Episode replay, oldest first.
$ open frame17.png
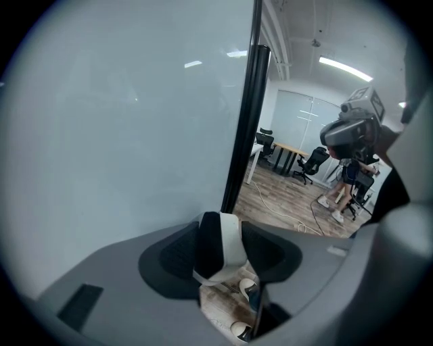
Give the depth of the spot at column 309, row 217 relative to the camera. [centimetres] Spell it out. one hundred thirty-three centimetres
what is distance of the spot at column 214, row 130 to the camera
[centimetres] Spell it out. nine centimetres
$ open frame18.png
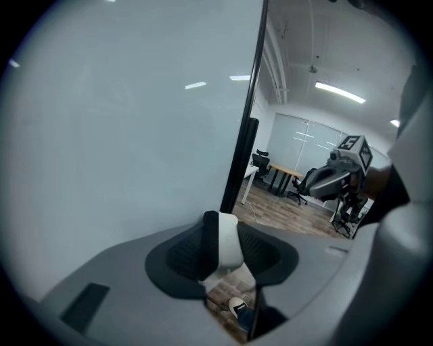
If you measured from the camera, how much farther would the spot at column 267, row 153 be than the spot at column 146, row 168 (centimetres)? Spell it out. two hundred fifty-five centimetres
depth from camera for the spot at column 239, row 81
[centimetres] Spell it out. ten centimetres
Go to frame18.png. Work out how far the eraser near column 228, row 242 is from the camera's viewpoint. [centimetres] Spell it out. nine centimetres
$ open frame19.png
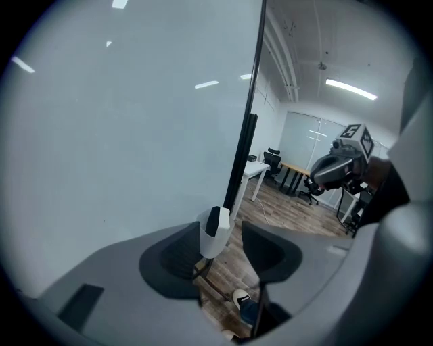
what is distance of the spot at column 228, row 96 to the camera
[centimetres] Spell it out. fourteen centimetres
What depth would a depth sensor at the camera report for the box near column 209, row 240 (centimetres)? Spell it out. seventeen centimetres
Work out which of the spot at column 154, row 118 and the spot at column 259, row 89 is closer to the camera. the spot at column 154, row 118
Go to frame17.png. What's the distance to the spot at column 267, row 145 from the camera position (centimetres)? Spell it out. two hundred sixty-four centimetres
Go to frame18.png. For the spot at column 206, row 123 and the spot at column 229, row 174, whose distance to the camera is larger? the spot at column 229, row 174
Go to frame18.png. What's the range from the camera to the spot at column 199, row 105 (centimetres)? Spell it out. seven centimetres
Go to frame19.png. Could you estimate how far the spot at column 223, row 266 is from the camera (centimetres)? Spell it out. eighty-four centimetres
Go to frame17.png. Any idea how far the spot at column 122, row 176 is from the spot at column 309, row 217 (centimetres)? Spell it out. two hundred twenty-one centimetres
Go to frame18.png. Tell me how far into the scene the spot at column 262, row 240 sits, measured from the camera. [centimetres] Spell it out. six centimetres
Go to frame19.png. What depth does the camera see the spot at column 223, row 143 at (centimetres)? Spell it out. eighteen centimetres
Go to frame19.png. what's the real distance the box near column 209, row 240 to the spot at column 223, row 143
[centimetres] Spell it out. eighteen centimetres
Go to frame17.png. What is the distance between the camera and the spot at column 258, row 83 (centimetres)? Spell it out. ten centimetres
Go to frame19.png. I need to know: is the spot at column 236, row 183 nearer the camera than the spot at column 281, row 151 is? yes
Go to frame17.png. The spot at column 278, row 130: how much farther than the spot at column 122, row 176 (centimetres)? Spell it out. two hundred sixty centimetres
